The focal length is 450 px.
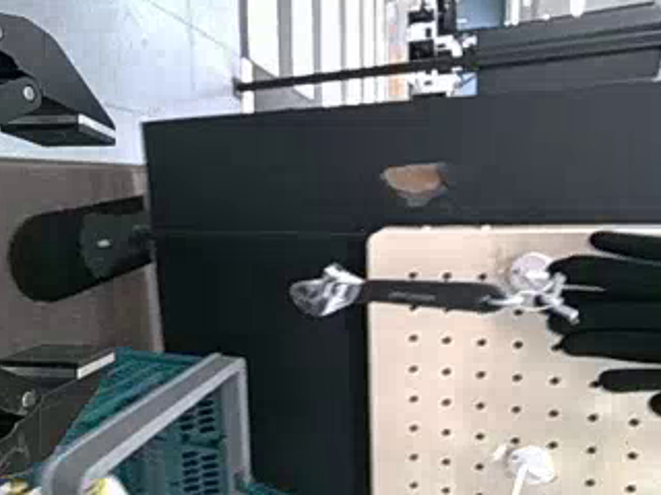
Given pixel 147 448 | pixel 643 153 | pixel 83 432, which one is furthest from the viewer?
pixel 147 448

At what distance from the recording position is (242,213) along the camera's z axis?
0.50 m

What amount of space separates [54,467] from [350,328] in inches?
11.81

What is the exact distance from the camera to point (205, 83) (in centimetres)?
201.4

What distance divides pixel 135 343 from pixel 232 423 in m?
0.16

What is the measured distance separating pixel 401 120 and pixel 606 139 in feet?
0.59

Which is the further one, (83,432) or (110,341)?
(110,341)

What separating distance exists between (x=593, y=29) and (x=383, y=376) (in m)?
1.94

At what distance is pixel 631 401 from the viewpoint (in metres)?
0.37

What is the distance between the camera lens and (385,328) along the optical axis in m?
0.41

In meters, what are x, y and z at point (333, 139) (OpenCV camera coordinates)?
(0.002, -0.113, 0.463)

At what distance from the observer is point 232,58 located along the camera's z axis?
224.5 cm

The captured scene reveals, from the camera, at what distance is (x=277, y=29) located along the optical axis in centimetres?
278.0

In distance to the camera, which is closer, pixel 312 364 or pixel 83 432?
pixel 83 432

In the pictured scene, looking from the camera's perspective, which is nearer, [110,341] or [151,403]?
[151,403]

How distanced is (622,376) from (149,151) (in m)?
0.50

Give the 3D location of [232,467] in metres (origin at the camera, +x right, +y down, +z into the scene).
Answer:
(-0.095, 0.213, 0.426)

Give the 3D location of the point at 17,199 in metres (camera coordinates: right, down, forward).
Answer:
(-0.260, -0.041, 0.354)

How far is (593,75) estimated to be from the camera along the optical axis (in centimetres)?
182.8

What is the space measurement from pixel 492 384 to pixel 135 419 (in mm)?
291

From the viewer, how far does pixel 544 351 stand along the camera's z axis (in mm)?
381

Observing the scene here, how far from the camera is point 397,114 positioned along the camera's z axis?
0.45 meters

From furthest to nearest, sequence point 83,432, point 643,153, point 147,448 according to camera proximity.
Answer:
1. point 147,448
2. point 643,153
3. point 83,432
